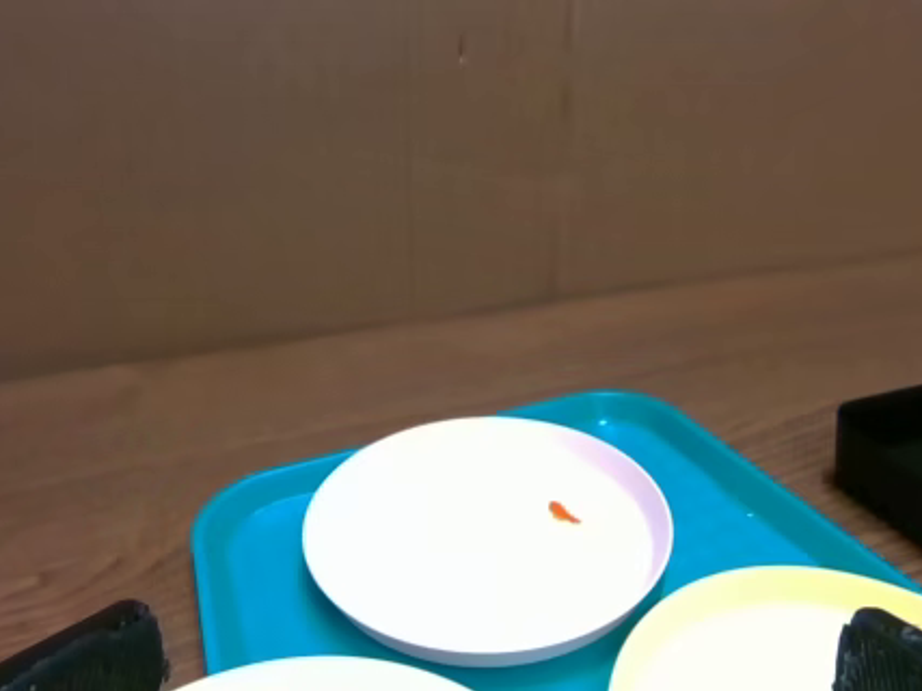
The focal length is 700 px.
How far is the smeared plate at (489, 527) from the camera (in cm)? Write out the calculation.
Actual span ≈ 18.2 cm
Opposite edges: (303, 542), (670, 542)
Span in pixels = 670 - 303 = 367 px
Depth = focal length * actual span / span in pixels = 700 * 18.2 / 367 = 34.7 cm
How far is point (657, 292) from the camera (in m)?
0.713
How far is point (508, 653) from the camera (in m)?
0.285
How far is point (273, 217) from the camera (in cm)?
55.9
